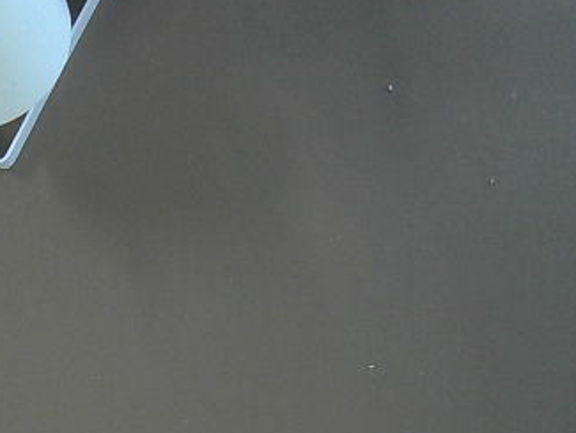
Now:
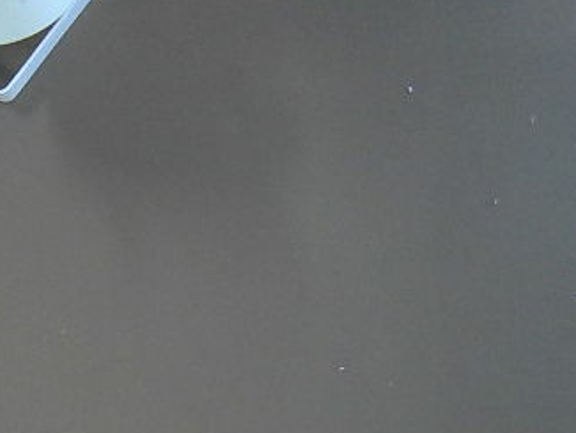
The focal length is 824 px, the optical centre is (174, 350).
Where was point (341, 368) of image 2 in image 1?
[369, 367]
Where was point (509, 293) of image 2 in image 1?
[520, 268]
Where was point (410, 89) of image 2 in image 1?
[390, 88]
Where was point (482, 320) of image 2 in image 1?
[498, 298]
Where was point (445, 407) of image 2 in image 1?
[476, 388]
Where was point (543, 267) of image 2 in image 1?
[548, 237]
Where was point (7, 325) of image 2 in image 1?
[43, 381]
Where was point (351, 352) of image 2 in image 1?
[377, 350]
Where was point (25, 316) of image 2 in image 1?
[58, 370]
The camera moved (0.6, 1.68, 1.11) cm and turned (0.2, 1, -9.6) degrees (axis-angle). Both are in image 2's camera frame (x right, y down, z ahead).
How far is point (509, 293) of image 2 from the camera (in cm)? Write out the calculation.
Match in image 1: (520, 268)
Lens distortion: small
With the camera's turn undone = (520, 268) rotated by (-0.2, -1, 9.6) degrees = (512, 329)
Parallax in y = 329 - 293 = 36 px
Pixels from centre = 329 - 350 = -21 px
Depth = (focal length × move down - pixels from centre × move ahead) / parallax = (824 × 1.68 - (-21) × 1.11) / 36 = (1384.32 - (-23.31)) / 36 = 1407.63 / 36 = 39.1 cm
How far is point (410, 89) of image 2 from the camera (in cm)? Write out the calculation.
Match in image 1: (390, 88)
Lens distortion: small
With the camera's turn undone = (390, 88) rotated by (-0.2, -1, 9.6) degrees = (415, 131)
Parallax in y = 131 - 89 = 42 px
Pixels from centre = 131 - 350 = -219 px
Depth = (focal length × move down - pixels from centre × move ahead) / parallax = (824 × 1.68 - (-219) × 1.11) / 42 = (1384.32 - (-243.09)) / 42 = 1627.41 / 42 = 38.7 cm
